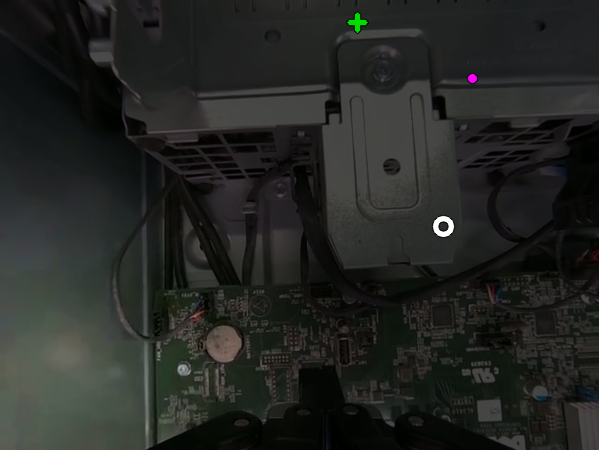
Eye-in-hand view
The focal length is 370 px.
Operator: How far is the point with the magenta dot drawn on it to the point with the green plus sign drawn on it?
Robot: 4.7 centimetres
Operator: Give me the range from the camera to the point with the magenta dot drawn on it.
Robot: 13.6 centimetres
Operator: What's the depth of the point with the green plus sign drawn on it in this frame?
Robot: 13.8 centimetres
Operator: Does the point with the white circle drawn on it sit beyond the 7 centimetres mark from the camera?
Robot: yes
